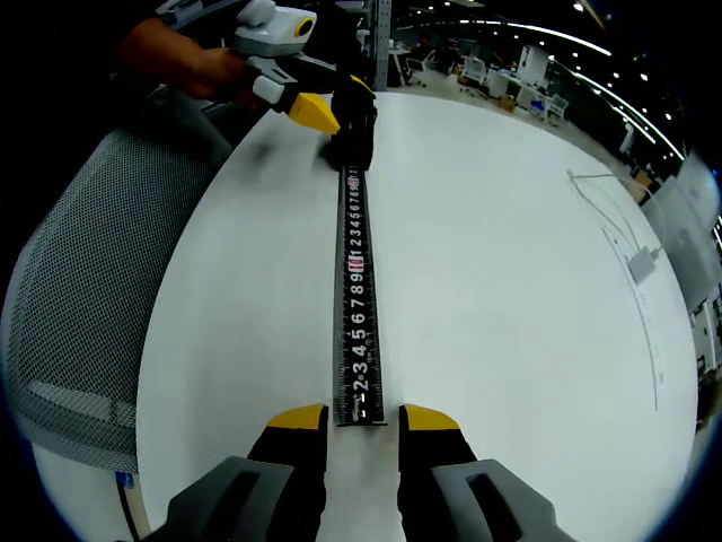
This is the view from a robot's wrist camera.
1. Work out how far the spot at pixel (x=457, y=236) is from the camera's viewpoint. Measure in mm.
Around 188 mm
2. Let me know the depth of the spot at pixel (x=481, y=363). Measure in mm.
Around 137 mm
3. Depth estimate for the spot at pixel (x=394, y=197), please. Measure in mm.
Around 210 mm
